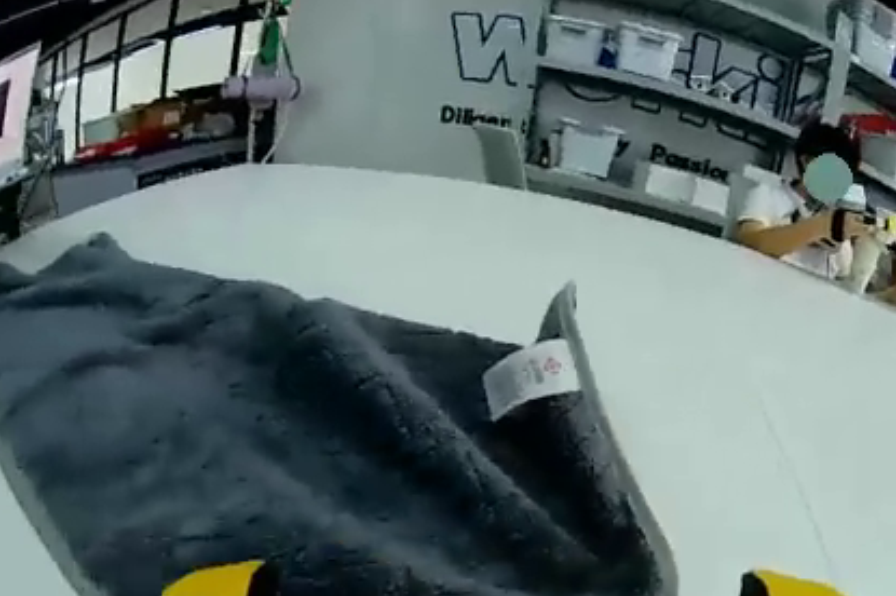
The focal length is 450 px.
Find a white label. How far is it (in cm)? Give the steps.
Position in the image: (530, 378)
Opposite edges: (485, 392), (573, 361)
Apparent size = sqrt((573 - 485)**2 + (392 - 361)**2) = 93 px
Real size ~ 4.6 cm
Distance = focal length * real size / apparent size = 450 * 4.6 / 93 = 22.3 cm
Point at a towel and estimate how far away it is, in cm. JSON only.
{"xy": [292, 471], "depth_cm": 18.8}
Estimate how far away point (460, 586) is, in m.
0.141
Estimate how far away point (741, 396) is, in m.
0.335
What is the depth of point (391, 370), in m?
0.227
